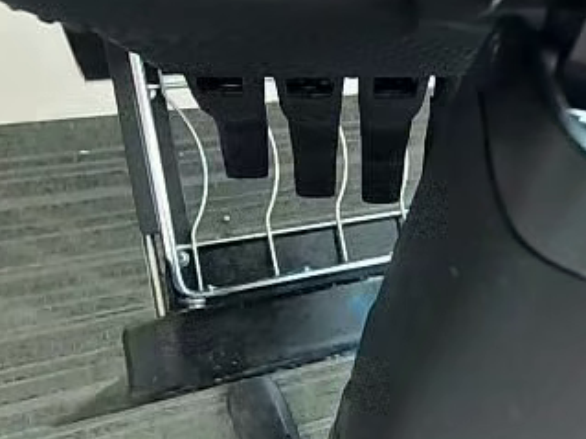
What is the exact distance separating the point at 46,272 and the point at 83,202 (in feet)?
0.304

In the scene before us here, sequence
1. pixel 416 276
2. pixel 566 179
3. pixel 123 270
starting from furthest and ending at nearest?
pixel 123 270
pixel 416 276
pixel 566 179

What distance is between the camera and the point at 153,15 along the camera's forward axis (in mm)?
66

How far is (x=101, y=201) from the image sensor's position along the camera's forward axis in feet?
2.432

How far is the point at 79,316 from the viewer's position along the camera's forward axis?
28.30 inches

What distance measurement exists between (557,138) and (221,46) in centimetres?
4.7

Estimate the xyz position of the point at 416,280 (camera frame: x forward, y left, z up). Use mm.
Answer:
(73, -16, -8)

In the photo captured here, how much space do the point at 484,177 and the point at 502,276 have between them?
12 mm

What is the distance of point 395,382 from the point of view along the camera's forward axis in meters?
0.081

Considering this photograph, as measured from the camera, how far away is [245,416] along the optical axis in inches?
28.62

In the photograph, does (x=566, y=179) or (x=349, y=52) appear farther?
(x=349, y=52)

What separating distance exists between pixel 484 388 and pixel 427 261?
17 millimetres

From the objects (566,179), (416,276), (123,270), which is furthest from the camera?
(123,270)

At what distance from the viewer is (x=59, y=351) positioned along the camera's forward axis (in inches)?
28.00

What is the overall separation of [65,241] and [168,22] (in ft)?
2.336

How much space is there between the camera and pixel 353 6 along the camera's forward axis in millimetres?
62

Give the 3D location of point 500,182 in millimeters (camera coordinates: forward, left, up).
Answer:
(58, -22, 4)

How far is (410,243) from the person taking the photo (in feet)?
0.242

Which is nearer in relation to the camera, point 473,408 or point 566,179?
point 566,179

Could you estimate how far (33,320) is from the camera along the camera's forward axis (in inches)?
27.98

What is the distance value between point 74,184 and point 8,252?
107 millimetres

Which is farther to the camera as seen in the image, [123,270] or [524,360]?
[123,270]

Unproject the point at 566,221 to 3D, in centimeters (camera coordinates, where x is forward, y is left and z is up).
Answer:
(5.3, -2.8, 0.0)
